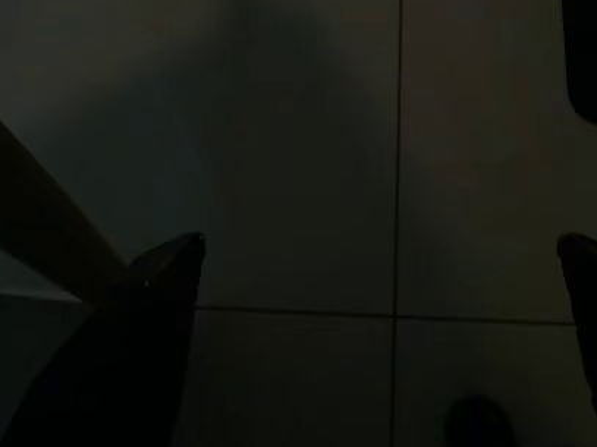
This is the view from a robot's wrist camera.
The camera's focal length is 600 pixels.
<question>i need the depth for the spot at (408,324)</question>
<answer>The camera is separated from the spot at (408,324) by 67 cm.</answer>
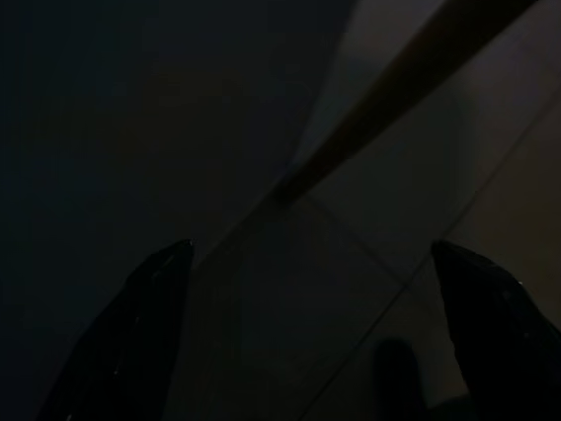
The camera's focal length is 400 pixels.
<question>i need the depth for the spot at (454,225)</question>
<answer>The camera is separated from the spot at (454,225) by 73 cm.</answer>
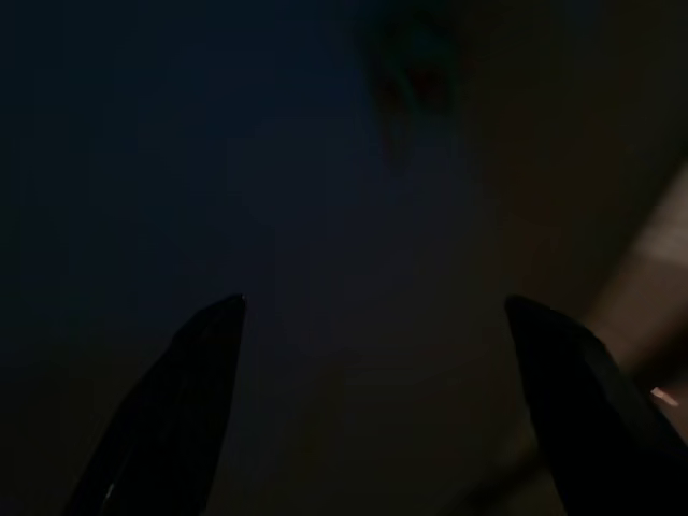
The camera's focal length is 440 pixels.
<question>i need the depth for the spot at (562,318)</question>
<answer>The camera is separated from the spot at (562,318) by 9 cm.</answer>
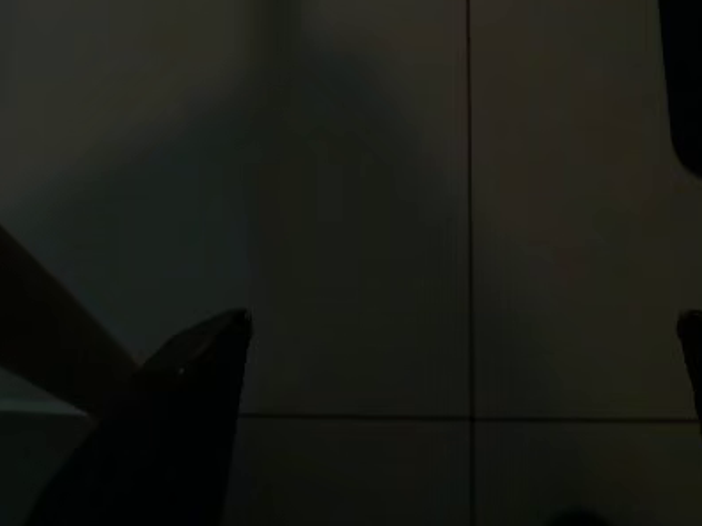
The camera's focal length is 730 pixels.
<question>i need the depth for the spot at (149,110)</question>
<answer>The camera is separated from the spot at (149,110) by 83 cm.</answer>
